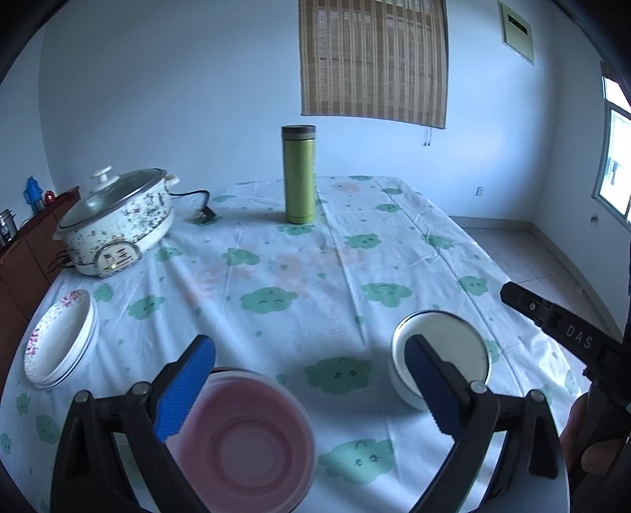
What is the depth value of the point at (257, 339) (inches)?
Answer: I'd estimate 10.3 inches.
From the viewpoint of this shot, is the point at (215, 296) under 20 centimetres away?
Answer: No.
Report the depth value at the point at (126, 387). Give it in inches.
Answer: The point at (126, 387) sits about 7.6 inches away.
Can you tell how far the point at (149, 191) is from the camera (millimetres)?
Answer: The depth is 358 millimetres.
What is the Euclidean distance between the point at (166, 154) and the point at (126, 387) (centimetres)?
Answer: Around 184.8 centimetres.
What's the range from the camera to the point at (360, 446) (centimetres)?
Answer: Roughly 16.8 centimetres.
